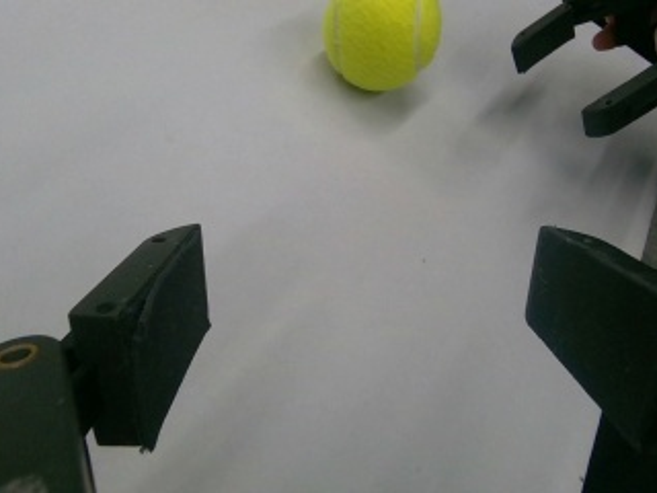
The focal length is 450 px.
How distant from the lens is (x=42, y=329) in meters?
0.162

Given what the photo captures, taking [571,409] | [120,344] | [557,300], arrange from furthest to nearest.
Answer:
[571,409]
[557,300]
[120,344]

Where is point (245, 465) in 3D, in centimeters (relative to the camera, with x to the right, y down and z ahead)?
(-3.1, 8.0, 16.3)

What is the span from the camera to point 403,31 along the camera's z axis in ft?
0.752

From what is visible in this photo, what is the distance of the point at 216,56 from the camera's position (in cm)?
25.3

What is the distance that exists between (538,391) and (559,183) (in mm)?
148

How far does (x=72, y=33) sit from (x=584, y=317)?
0.263 meters

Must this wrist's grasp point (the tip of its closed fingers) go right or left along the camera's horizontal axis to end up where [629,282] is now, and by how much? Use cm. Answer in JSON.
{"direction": "right", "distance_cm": 4.3}

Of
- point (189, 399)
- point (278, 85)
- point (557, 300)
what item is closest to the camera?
point (557, 300)

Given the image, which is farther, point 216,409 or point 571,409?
point 571,409

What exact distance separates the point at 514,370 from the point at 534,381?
0.038ft

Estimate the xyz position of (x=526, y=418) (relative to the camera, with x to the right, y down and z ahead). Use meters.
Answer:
(0.092, 0.080, 0.208)

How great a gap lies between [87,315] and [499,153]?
0.281 meters

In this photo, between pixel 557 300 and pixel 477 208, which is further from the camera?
pixel 477 208

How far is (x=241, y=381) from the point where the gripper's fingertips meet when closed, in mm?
93

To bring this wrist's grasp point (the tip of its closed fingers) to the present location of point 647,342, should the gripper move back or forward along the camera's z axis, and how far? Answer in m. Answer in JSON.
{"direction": "back", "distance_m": 0.039}

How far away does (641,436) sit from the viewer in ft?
0.239

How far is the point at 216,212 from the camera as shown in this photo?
0.206 m

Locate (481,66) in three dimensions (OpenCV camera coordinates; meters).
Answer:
(0.114, -0.134, 0.333)

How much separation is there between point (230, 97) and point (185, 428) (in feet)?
0.551

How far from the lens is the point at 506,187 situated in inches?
11.00

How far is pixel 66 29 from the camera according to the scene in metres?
0.229

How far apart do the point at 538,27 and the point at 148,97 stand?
232mm

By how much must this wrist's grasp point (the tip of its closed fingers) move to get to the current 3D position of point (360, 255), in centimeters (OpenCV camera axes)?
(0.7, 0.3, 10.9)

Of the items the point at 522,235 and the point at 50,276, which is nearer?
the point at 50,276

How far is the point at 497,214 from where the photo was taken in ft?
0.872

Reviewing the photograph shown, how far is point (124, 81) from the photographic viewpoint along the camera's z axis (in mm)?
225
